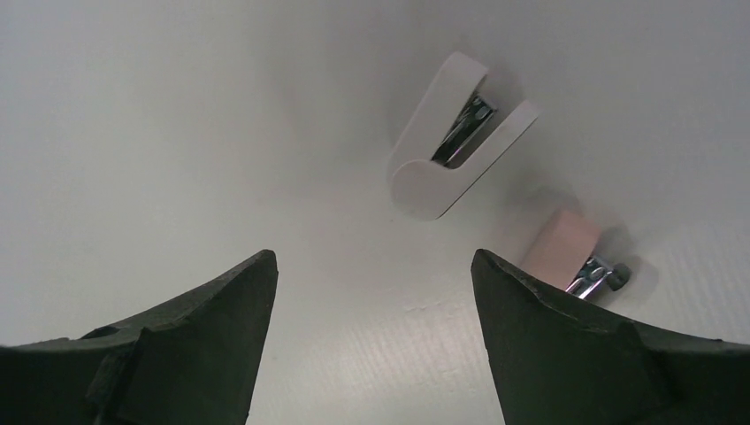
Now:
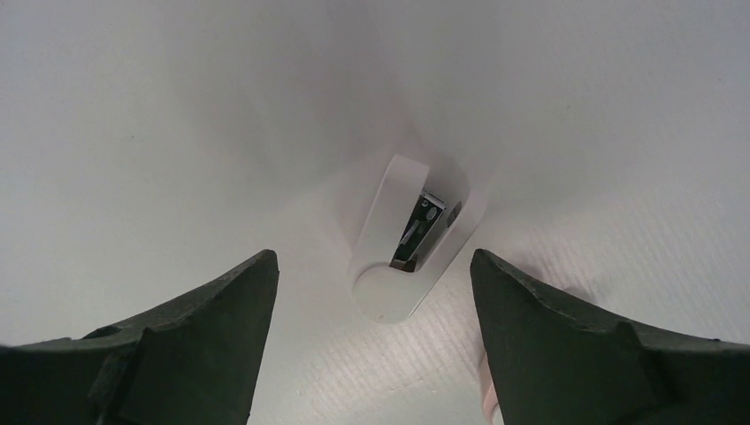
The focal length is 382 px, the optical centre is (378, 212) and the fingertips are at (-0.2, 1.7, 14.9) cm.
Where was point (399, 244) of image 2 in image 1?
[444, 141]
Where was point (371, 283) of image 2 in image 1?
[409, 177]
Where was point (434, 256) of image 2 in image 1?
[478, 154]
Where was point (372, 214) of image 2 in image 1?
[420, 110]
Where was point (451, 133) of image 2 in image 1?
[515, 39]
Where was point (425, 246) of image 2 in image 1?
[471, 144]
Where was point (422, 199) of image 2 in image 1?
[474, 97]
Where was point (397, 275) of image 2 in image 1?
[437, 171]
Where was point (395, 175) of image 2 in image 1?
[452, 67]
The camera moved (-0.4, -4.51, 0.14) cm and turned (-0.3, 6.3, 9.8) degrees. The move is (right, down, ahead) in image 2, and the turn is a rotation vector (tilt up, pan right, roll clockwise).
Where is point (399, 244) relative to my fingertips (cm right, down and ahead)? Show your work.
Match in image 1: (444, 141)
Lens distortion: small
Corrected for the turn = (444, 141) rotated by (0.3, -6.3, -9.8) degrees = (389, 133)
Shift in y = 133 - 244 = -111 px
Pixels from centre = 133 - 212 = -79 px
Depth = (focal length · move down - pixels from centre · move ahead) / shift = (382 · (-4.51) - (-79) · 0.14) / (-111) = (-1722.82 - (-11.06)) / (-111) = -1711.76 / (-111) = 15.4 cm
Right of the camera = (x - centre x) · depth / focal length = (399 - 378) · 15.4 / 382 = 0.8 cm
Down from the camera = (y - centre y) · depth / focal length = (244 - 212) · 15.4 / 382 = 1.3 cm
Offset = (right, down, depth) - fingertips = (0.8, 1.3, 15.4) - (-0.2, 1.7, 14.9) = (1.0, -0.4, 0.5) cm
Between the fingers? maybe
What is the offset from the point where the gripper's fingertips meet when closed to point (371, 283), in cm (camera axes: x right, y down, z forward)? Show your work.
Match in image 1: (409, 177)
Lens distortion: small
Corrected for the turn = (409, 177) rotated by (0.3, -6.3, -9.8) degrees = (361, 174)
Shift in y = 174 - 283 = -109 px
Pixels from centre = 174 - 212 = -38 px
Depth = (focal length · move down - pixels from centre · move ahead) / shift = (382 · (-4.51) - (-38) · 0.14) / (-109) = (-1722.82 - (-5.32)) / (-109) = -1717.5 / (-109) = 15.8 cm
Right of the camera = (x - centre x) · depth / focal length = (371 - 378) · 15.8 / 382 = -0.3 cm
Down from the camera = (y - centre y) · depth / focal length = (283 - 212) · 15.8 / 382 = 2.9 cm
Offset = (right, down, depth) - fingertips = (-0.3, 2.9, 15.8) - (-0.2, 1.7, 14.9) = (-0.1, 1.2, 0.9) cm
Between the fingers? maybe
